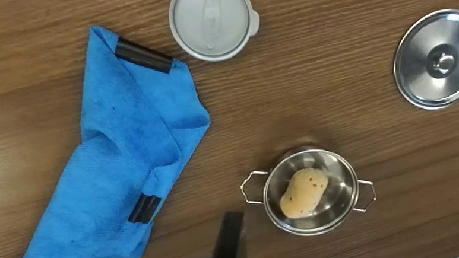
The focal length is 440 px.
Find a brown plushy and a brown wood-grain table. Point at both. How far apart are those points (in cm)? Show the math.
Brown plushy: pixel (304, 192), depth ≈ 46.1 cm
Brown wood-grain table: pixel (417, 154), depth ≈ 48.7 cm
Gap across the image ≈ 13.3 cm
Depth gap = 48.7 − 46.1 = 2.6 cm
Distance = √(gap across the image² + depth gap²) = √(13.3² + 2.6²) = 13.6 cm
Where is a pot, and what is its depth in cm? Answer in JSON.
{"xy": [339, 198], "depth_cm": 48.7}
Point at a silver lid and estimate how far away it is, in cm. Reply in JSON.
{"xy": [440, 60], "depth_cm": 44.3}
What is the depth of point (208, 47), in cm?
38.2
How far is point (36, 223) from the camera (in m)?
0.462
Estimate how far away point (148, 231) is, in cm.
46.6
